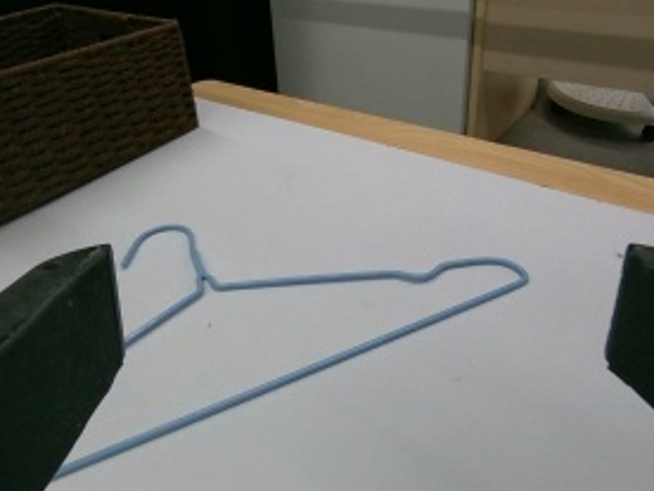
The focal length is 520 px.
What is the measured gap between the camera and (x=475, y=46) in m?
1.42

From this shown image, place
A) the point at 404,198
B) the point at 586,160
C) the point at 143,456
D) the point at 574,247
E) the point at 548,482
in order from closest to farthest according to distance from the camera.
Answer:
the point at 548,482 < the point at 143,456 < the point at 574,247 < the point at 404,198 < the point at 586,160

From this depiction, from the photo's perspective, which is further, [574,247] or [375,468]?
[574,247]

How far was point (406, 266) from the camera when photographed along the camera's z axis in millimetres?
366

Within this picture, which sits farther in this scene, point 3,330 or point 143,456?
point 143,456

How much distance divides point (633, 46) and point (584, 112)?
0.49m

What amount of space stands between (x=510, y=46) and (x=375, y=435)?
54.51 inches

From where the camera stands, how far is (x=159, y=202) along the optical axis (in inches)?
18.24

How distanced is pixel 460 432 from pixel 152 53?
45.5 centimetres

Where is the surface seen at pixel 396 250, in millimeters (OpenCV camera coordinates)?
(51, 3, 382)

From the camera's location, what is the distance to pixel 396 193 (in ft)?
1.46

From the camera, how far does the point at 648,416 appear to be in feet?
0.85

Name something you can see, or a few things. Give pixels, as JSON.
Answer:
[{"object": "hanger", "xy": [207, 283]}]

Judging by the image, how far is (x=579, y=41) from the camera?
127.9 cm

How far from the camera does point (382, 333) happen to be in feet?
1.04

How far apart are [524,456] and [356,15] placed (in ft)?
5.06

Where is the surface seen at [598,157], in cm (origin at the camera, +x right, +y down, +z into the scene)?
(83.4, -27.1, 158.8)

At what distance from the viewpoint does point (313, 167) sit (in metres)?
0.49
